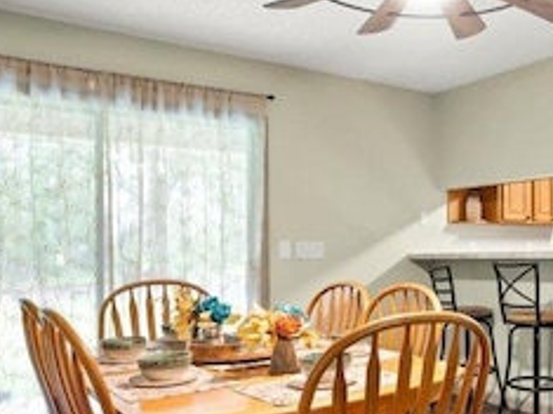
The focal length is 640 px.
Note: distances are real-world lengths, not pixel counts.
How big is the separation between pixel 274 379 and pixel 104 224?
2158mm

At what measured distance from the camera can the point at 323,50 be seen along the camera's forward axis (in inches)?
166

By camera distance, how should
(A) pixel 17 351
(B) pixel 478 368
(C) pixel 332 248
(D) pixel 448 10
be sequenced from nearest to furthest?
(B) pixel 478 368 → (D) pixel 448 10 → (A) pixel 17 351 → (C) pixel 332 248

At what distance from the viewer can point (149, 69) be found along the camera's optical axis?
4218 millimetres

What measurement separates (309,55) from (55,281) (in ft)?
6.57

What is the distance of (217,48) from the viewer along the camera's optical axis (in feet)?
14.2

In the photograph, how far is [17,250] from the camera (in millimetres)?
3781

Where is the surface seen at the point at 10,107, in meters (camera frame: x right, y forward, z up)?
(-1.28, 3.86, 0.49)

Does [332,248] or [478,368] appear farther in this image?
[332,248]

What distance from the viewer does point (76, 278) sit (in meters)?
3.88

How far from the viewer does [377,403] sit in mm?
1452

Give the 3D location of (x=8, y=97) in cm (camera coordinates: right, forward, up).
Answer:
(-128, 385, 54)

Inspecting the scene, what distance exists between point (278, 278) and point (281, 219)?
40 centimetres

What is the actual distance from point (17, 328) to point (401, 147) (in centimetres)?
282

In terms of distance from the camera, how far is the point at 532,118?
419 cm

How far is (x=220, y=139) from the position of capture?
429 centimetres

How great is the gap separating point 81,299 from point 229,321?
5.06 feet

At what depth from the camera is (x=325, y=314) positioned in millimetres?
3695

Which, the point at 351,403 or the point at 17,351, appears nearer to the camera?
the point at 351,403

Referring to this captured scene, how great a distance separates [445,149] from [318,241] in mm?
1383

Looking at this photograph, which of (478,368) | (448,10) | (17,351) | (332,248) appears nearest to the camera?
(478,368)

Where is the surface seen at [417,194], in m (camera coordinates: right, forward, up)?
(1.15, 5.07, 0.11)

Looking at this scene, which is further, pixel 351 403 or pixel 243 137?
pixel 243 137
